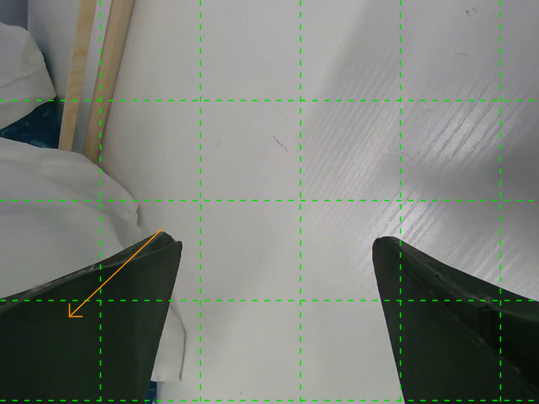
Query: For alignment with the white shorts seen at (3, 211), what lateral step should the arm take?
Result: 24.0 centimeters to the left
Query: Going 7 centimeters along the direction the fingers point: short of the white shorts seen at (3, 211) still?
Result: Yes
